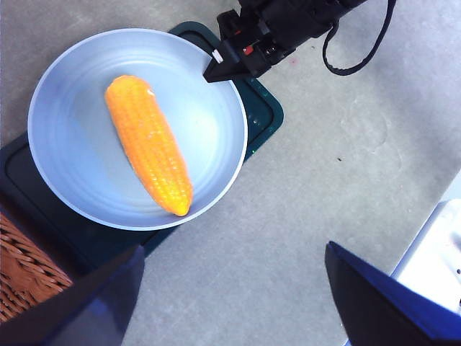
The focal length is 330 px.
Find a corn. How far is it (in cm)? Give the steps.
Location: (145, 132)
Opposite edges: (120, 76), (180, 216)
Span in the image = √((180 − 120)² + (216 − 76)²) = 152 px
Actual span ≈ 14.1 cm
Distance = focal length × actual span / span in the image = 330 × 14.1 / 152 = 30.6 cm
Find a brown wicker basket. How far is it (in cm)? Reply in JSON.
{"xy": [31, 277], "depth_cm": 24.8}
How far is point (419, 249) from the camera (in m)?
0.386
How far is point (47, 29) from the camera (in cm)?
34.7
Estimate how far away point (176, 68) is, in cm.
35.7
